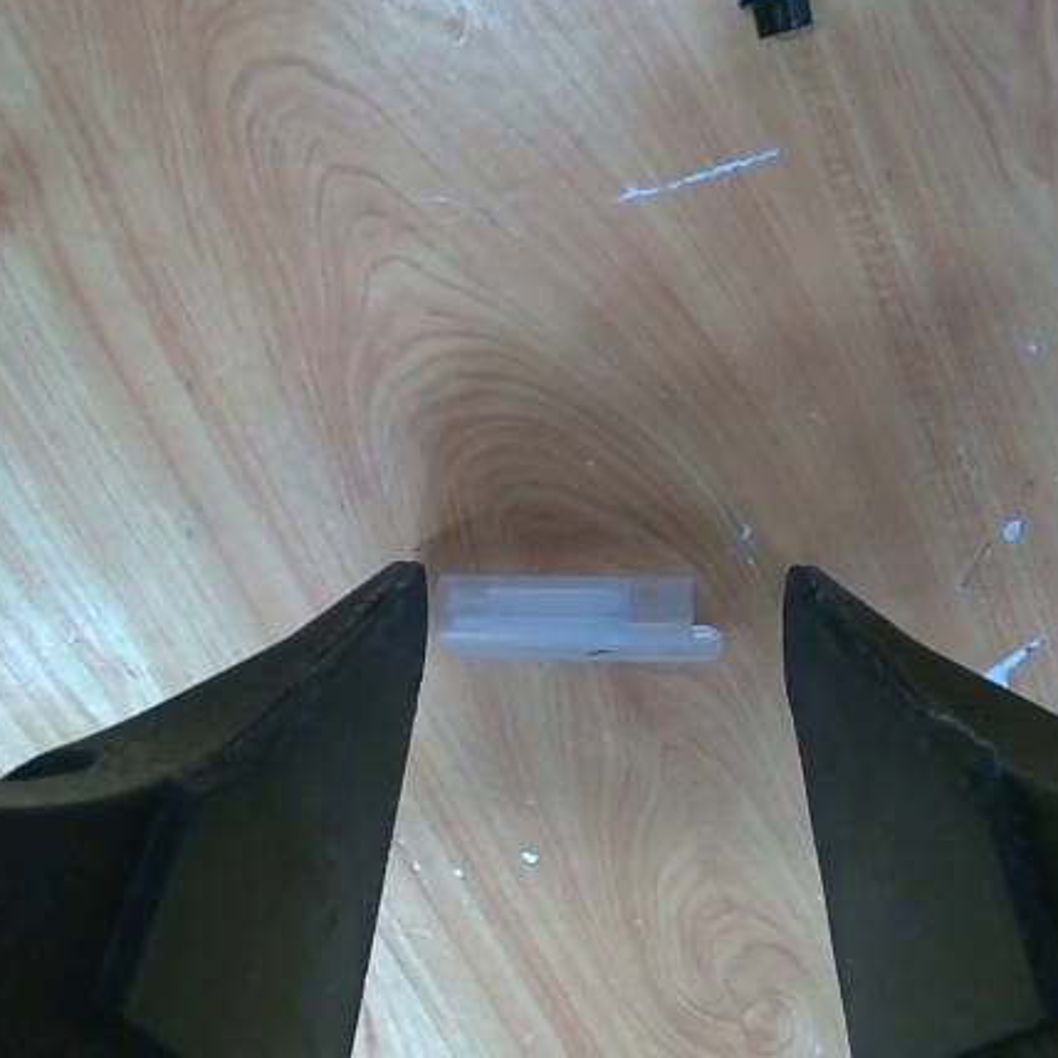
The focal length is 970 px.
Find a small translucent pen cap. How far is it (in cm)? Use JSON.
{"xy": [609, 619], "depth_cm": 14.7}
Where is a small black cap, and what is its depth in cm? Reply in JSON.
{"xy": [779, 8], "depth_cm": 11.4}
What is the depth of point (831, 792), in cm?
11.7
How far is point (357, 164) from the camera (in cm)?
13.2
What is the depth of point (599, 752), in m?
0.166
